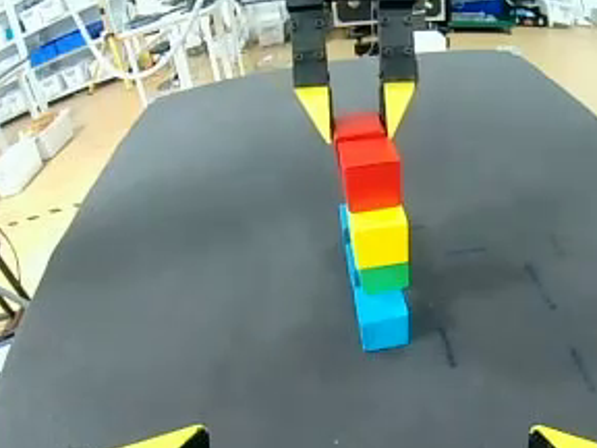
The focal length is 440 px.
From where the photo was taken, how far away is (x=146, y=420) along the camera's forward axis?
0.26 m

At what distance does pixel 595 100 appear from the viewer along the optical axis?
2177 millimetres

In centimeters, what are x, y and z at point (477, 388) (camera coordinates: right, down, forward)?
(10.5, 9.7, 23.1)

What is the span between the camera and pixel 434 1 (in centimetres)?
329.1

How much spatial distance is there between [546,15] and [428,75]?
4158 mm

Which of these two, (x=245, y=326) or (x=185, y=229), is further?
(x=185, y=229)

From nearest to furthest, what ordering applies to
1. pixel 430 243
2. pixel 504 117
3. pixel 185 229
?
1. pixel 430 243
2. pixel 185 229
3. pixel 504 117

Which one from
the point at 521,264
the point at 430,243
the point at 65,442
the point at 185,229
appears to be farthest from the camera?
the point at 185,229

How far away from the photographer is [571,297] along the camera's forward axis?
0.874 feet

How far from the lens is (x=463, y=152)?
0.44 metres

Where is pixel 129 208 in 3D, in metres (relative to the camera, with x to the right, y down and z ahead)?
(-0.195, -0.022, 0.478)

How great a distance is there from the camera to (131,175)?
1.781 feet

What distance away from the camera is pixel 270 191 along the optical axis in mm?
442

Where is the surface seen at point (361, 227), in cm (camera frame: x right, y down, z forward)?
(3.3, 0.2, 23.2)

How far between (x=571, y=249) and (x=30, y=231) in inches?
98.38

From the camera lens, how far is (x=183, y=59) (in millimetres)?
2767

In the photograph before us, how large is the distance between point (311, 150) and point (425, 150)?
0.416 ft

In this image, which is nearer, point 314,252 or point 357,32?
point 314,252

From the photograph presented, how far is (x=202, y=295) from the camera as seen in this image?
1.128ft

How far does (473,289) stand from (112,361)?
27.8 centimetres

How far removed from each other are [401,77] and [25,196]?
9.590ft

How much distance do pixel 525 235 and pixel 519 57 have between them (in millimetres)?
505
